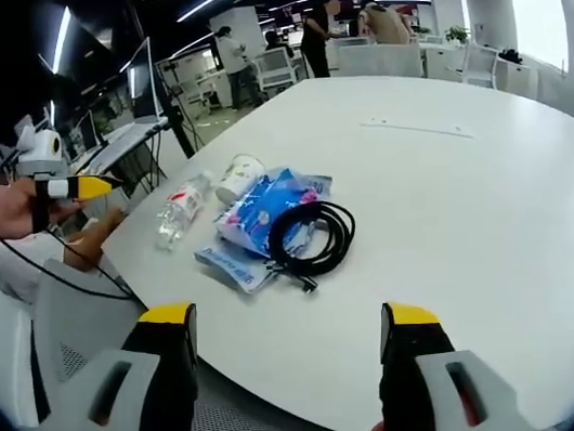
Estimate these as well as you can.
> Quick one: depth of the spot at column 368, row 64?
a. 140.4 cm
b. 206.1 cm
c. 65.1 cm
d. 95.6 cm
d
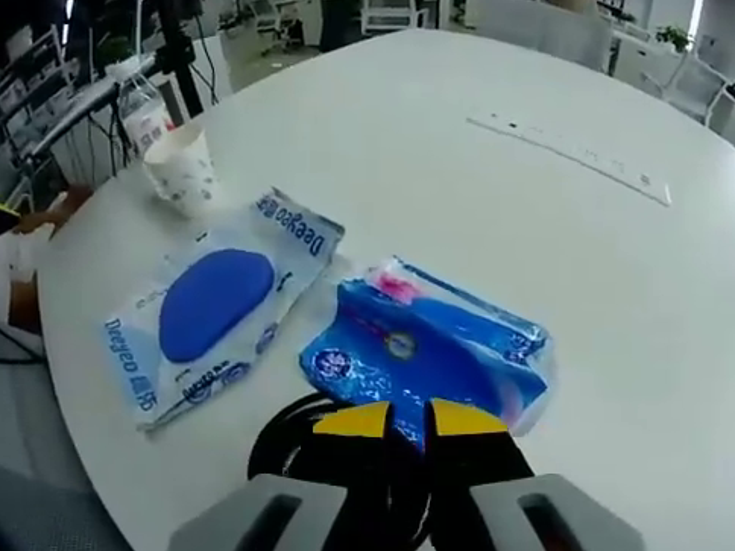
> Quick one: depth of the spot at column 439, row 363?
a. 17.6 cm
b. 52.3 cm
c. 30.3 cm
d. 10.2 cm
a
